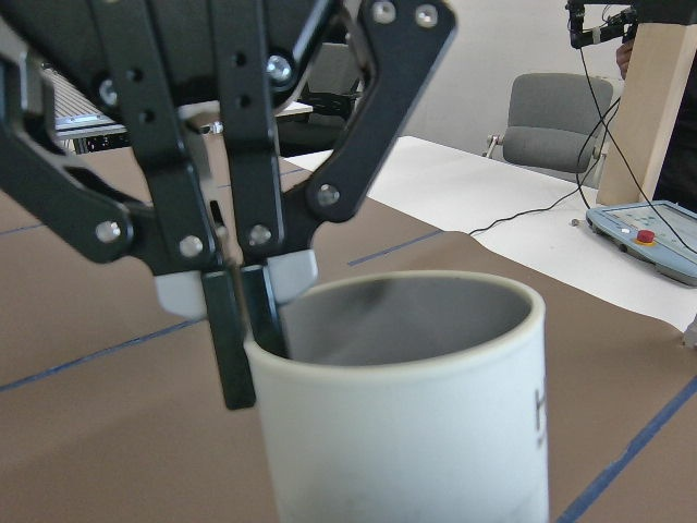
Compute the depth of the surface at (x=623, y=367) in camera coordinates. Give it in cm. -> 51.3 cm.
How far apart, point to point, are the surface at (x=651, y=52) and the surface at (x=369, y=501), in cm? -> 122.0 cm.
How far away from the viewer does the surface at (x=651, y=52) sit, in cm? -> 103.9 cm.
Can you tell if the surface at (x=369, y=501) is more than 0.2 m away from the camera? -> No.
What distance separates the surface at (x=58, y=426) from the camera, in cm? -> 43.5 cm.
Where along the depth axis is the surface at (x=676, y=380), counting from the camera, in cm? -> 49.5 cm.
